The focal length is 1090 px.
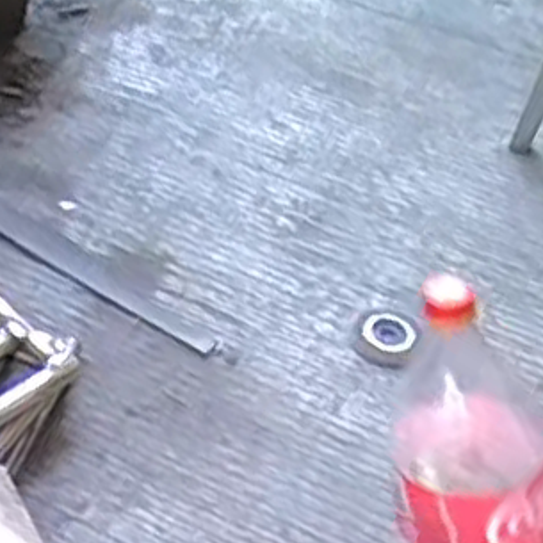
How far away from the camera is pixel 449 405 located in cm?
73.3

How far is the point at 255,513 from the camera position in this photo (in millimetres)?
958

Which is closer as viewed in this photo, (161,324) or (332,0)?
(161,324)

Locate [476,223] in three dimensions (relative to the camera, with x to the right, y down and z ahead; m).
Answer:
(0.233, -0.055, 1.265)

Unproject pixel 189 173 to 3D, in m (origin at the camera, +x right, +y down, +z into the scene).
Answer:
(-0.095, -0.114, 1.258)

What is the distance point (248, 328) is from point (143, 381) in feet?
0.42

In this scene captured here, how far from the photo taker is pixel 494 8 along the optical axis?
156.6 cm

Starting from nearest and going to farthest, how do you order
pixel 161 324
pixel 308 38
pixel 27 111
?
pixel 161 324 → pixel 27 111 → pixel 308 38

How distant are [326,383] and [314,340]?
0.05 metres

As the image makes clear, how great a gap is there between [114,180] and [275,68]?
31.0cm

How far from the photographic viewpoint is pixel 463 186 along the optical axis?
1292mm

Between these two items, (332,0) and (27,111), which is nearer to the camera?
(27,111)

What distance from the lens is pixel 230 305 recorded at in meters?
1.12

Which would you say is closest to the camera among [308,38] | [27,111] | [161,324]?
[161,324]

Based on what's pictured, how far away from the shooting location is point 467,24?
151.8 centimetres

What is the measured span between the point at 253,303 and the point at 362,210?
0.653ft

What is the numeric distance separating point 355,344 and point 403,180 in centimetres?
26.4

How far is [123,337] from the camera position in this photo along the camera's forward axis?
1.08 metres

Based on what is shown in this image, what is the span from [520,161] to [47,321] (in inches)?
24.90

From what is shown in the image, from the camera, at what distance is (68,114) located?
4.283ft

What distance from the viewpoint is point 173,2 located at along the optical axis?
1.50 meters

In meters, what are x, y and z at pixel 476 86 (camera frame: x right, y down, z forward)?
(0.264, -0.240, 1.426)
